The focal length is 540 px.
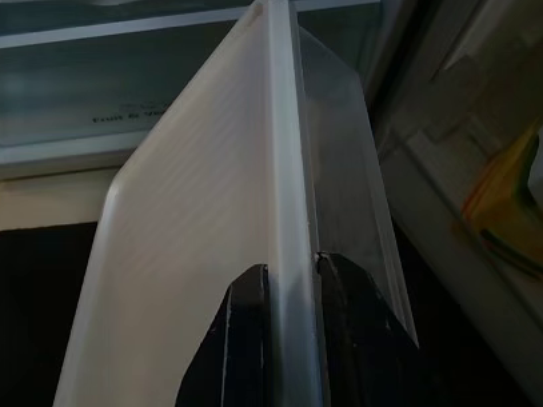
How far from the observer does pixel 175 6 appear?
1.410ft

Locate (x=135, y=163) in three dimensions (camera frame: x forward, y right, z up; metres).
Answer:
(0.285, -0.073, 0.021)

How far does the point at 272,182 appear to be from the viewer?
116mm

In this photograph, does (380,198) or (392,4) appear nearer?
(380,198)

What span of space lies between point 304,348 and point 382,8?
41.9cm

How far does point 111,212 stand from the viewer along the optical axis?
11.53 inches

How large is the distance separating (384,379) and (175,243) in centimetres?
13.9

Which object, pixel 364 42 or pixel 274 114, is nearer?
pixel 274 114

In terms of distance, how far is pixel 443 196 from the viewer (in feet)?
1.21

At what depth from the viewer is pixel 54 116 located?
1.872ft

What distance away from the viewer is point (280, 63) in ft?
0.48

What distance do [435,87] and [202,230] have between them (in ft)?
0.71

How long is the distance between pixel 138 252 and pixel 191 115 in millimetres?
65

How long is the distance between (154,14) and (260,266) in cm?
37.8

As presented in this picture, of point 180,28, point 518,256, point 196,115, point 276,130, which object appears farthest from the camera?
point 180,28

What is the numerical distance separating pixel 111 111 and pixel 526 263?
1.424ft

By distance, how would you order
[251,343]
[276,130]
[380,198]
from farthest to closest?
[380,198] > [276,130] > [251,343]

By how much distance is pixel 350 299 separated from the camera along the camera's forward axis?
8.8 centimetres

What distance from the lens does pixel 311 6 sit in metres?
0.43

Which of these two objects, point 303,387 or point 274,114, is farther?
point 274,114

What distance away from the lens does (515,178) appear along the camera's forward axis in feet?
0.88

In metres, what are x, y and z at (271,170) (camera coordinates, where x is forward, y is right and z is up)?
(0.118, 0.000, 0.007)

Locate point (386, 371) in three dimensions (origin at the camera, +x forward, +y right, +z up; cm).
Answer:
(7.4, 1.5, -2.2)
